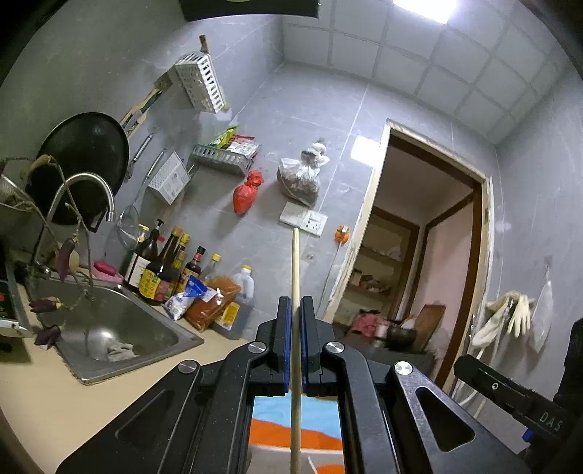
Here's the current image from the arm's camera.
The segment joining the open doorway at x=426, y=255 and the faucet at x=110, y=204 has a length of 223.9 cm.
In this image, the depth of the faucet at x=110, y=204 is roughly 33.4 cm.
Looking through the camera, the open doorway at x=426, y=255 is about 185.7 cm away.
Judging by eye, the steel sink at x=120, y=327 is 48.5 cm from the camera.
The depth offset of the surface at x=275, y=67 relative to the surface at x=133, y=190 is 49.7 cm.
The depth of the surface at x=292, y=89 is 106.5 cm.
Comparing how far the surface at x=437, y=159 and the surface at x=460, y=196 are from the camera, the farther is the surface at x=460, y=196.
